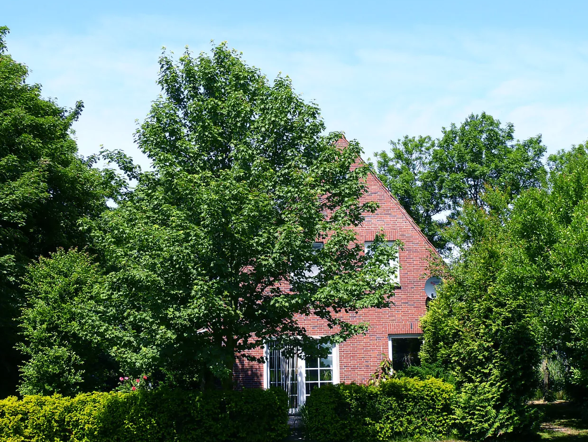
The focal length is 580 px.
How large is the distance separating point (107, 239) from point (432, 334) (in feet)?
28.8

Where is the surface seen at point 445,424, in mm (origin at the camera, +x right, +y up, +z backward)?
(3893, -5232, -14691)

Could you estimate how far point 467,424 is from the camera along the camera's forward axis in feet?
46.9

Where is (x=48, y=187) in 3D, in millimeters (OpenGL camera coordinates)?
(-9191, 1233, -22361)

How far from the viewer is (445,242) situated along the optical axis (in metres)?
32.1

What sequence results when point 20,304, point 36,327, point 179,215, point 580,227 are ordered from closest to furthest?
point 580,227 → point 179,215 → point 36,327 → point 20,304

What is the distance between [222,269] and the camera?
43.2 feet

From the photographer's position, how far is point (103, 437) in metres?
14.4

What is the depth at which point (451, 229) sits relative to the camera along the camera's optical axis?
2041 cm

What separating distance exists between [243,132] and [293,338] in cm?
536

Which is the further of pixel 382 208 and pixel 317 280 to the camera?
pixel 382 208

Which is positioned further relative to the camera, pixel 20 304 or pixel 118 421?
pixel 20 304

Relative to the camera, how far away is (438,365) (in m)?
15.3

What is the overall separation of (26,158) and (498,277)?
17077mm

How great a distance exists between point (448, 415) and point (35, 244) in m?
16.6

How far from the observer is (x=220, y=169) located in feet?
49.4

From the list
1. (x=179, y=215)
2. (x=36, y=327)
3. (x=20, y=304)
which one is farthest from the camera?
(x=20, y=304)

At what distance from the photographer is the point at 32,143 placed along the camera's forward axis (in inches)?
845

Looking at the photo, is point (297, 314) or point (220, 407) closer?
point (220, 407)

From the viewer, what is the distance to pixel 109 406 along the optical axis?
574 inches

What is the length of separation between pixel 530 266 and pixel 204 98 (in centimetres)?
929

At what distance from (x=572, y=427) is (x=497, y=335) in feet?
18.0

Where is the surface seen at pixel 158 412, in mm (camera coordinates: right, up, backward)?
(-3367, -4765, -14571)
